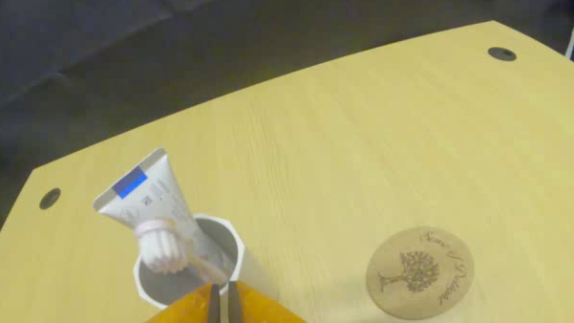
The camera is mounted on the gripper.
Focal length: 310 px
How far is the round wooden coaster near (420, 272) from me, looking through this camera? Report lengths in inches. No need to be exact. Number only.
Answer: 9
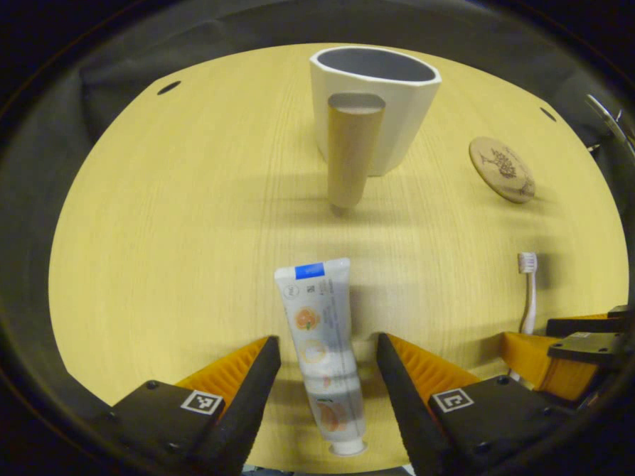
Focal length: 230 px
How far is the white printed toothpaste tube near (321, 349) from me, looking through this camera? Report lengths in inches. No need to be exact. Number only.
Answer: 6
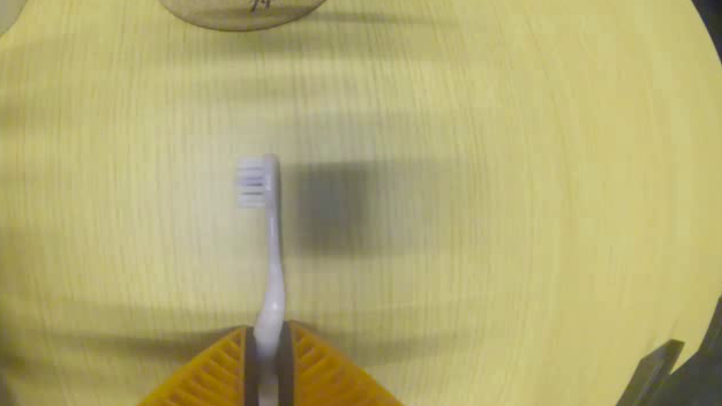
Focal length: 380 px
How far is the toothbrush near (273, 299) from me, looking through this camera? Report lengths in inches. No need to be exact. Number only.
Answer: 6
